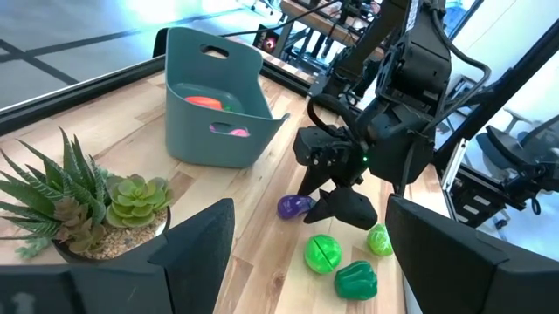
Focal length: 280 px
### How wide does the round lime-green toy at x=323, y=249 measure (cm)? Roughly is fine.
About 5 centimeters.

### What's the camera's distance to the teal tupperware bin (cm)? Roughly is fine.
About 60 centimeters.

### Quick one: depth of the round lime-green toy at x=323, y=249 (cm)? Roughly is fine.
About 37 centimeters.

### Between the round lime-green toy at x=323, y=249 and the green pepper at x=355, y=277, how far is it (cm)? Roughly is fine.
About 5 centimeters.

